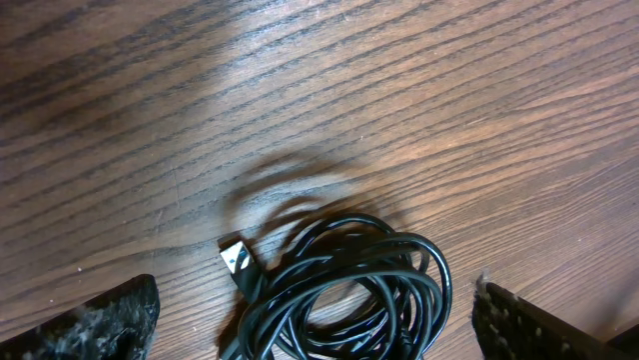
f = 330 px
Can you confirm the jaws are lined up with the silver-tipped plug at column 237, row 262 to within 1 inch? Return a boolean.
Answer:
False
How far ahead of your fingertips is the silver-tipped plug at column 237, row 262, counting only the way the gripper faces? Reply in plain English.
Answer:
1.9 inches ahead.
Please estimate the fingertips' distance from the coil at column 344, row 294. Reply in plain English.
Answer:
The gap is 4.4 inches.
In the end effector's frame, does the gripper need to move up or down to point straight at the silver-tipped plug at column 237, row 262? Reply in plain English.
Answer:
Shift down.
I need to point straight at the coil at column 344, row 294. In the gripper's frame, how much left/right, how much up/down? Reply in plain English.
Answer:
Move 0.6 inches right and 3.1 inches down.
